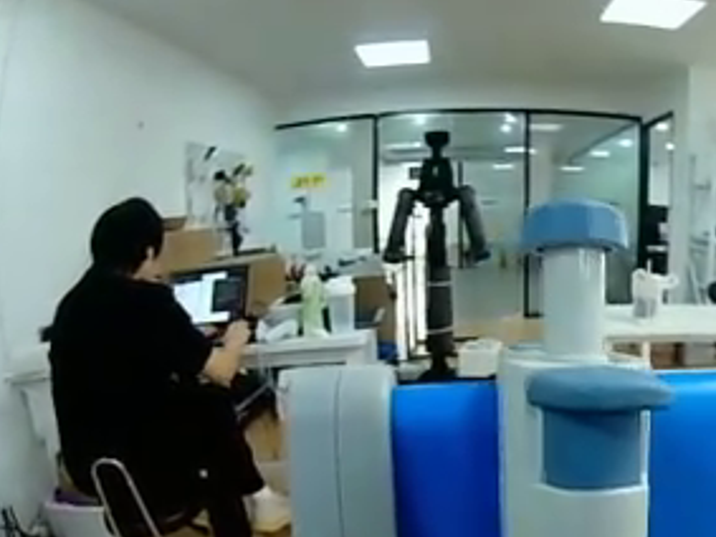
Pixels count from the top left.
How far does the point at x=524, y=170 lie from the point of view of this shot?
Maybe 5.52 m.
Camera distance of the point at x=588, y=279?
It's roughly 0.08 m from the lens.
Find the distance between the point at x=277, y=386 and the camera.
Somewhere near 3.40 m.
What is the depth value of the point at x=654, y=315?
Looks like 1.48 m.
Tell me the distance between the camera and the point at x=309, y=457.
Its depth is about 0.10 m.
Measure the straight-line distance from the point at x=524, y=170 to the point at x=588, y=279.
Roughly 5.79 m.
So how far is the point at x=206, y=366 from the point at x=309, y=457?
My estimate is 1.32 m.
